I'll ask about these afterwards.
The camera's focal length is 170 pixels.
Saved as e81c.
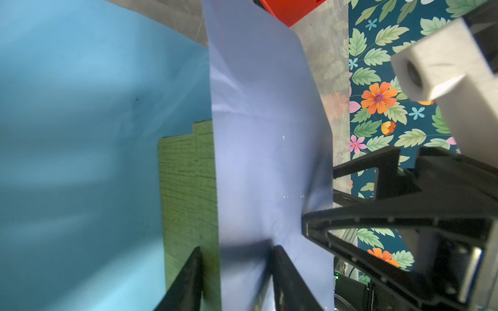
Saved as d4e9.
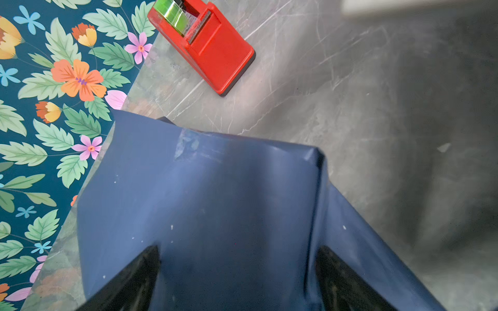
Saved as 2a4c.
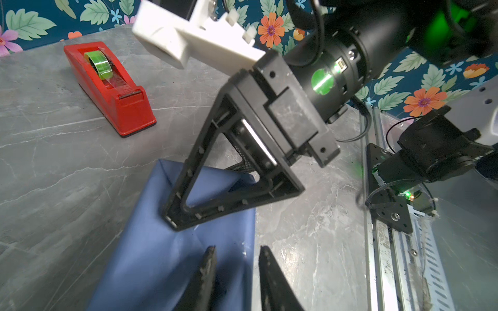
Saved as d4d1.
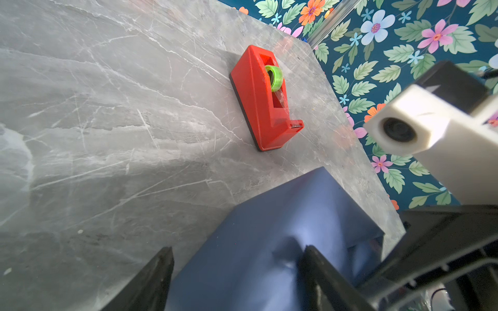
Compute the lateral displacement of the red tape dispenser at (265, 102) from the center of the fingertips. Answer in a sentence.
It's 4.5 centimetres right.
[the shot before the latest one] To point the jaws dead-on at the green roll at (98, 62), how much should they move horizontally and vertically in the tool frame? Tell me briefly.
21.0 centimetres left and 9.0 centimetres up, then it's aligned.
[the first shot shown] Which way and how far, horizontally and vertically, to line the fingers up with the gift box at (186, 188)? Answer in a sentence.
Move the gripper 2.7 centimetres left and 3.4 centimetres up.
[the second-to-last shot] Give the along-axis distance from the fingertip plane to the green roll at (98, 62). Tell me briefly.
Something like 23.7 centimetres.
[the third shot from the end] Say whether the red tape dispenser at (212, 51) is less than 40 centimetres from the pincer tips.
Yep.
